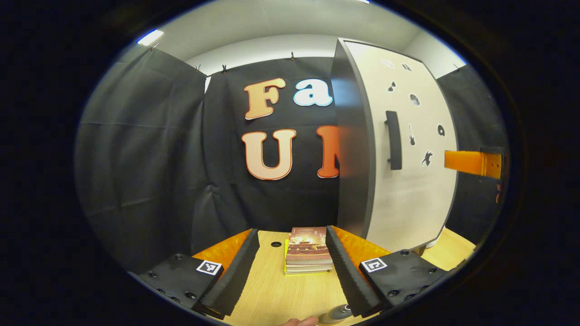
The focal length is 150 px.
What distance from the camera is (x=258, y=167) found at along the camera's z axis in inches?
32.20

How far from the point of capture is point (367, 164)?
0.302 meters

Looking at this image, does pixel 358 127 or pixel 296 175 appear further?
pixel 296 175

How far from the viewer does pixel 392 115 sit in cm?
26.4

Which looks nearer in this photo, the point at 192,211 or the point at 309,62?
the point at 192,211

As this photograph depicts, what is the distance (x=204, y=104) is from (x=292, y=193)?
0.896 metres

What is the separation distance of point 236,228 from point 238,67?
133.5 centimetres

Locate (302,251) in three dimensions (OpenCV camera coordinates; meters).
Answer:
(0.036, 0.346, 0.436)

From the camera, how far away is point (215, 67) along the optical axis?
82.1 cm

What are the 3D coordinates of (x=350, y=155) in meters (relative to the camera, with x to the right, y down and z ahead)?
(0.189, -0.038, 0.459)

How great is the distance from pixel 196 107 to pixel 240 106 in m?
0.307

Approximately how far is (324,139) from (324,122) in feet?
0.384

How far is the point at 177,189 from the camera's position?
1.896 ft

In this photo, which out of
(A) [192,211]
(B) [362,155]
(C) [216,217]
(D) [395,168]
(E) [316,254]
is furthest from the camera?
(C) [216,217]

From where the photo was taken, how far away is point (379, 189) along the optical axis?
0.283 metres

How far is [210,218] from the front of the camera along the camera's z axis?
72.7 centimetres

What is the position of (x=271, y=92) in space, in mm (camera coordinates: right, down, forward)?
(-133, -519, 805)

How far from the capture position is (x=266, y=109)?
2.650 feet

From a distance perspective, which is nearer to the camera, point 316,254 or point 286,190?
point 316,254

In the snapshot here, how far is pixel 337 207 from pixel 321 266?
43.6 centimetres

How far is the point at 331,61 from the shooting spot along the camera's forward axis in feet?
2.532

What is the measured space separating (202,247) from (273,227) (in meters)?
0.487

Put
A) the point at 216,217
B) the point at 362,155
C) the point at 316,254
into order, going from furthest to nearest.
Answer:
the point at 216,217 → the point at 316,254 → the point at 362,155
